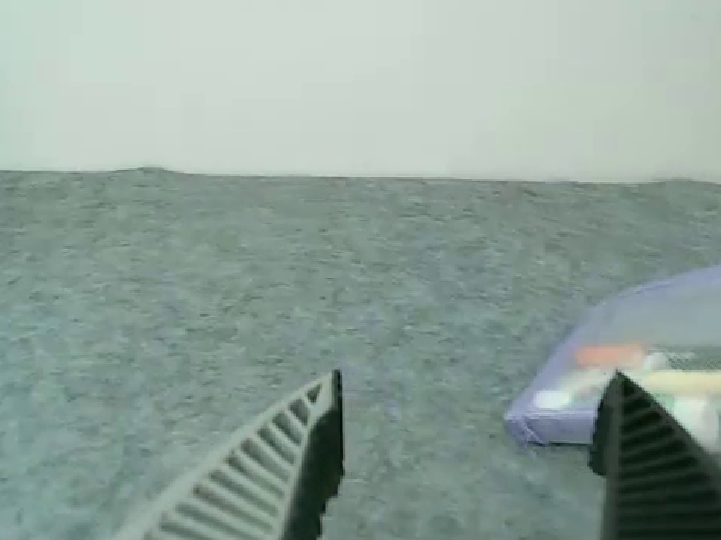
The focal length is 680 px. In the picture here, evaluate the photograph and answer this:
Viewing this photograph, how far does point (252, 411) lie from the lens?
33.9cm

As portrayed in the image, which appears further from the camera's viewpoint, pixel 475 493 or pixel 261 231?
pixel 261 231

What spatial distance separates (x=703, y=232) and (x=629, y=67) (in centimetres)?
13.3

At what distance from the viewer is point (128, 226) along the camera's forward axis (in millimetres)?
453

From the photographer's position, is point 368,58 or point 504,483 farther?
point 368,58

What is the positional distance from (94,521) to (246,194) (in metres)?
0.257

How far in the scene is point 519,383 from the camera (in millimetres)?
365

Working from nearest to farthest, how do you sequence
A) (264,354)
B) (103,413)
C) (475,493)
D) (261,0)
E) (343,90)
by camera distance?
(475,493)
(103,413)
(264,354)
(261,0)
(343,90)

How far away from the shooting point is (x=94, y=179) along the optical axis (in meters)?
0.492

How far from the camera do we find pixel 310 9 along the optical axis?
44.5 centimetres

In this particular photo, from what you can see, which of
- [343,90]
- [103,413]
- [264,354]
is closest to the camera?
[103,413]

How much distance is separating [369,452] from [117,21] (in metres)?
0.305

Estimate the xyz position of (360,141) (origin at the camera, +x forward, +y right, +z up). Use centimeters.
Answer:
(51.0, 0.0, 9.5)

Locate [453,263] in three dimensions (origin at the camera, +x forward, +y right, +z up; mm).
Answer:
(446, 61, 4)

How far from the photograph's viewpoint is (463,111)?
50.1cm

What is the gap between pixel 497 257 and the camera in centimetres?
45.3

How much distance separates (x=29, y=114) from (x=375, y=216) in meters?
0.236

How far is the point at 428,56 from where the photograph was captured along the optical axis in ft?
1.554

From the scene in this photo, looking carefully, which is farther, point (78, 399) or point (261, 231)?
point (261, 231)

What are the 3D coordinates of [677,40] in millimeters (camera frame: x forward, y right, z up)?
(482, 226, 164)

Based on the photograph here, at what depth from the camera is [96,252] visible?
0.430 meters

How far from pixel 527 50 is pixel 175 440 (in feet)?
1.132

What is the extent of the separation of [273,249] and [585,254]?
0.210 m
